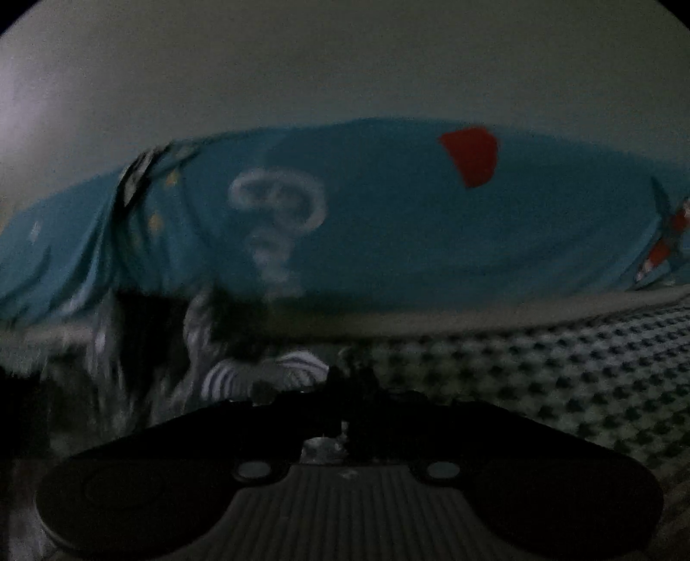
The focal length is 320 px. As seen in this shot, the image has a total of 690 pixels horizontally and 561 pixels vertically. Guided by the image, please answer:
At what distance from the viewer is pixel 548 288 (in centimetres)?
26.8

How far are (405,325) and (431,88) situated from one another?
0.24 m

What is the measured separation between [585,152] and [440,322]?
0.24 meters

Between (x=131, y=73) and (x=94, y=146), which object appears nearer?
(x=131, y=73)

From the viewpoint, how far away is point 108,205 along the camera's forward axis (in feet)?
0.82

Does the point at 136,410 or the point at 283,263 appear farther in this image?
the point at 283,263

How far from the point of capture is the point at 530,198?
25.1 centimetres

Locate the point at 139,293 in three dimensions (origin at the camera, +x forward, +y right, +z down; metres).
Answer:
(0.253, -0.194, -0.004)

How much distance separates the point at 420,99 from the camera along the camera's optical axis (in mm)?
282

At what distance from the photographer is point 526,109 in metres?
0.28

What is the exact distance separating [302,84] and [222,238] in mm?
179

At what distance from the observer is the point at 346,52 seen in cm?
26.1

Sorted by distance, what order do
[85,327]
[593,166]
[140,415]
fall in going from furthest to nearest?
[85,327], [593,166], [140,415]

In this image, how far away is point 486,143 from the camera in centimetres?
24.5

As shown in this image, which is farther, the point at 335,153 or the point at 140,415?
the point at 335,153

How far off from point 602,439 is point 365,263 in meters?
0.23

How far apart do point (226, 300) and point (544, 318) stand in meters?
0.29

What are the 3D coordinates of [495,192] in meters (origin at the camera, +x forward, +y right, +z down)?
(0.251, 0.128, -0.092)

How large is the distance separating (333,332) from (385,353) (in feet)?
0.16

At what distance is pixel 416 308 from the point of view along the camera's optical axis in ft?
0.91

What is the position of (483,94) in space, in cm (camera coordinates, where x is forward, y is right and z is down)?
(27.5, 14.5, -21.9)

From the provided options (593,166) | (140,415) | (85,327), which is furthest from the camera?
(85,327)

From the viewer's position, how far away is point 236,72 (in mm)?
267
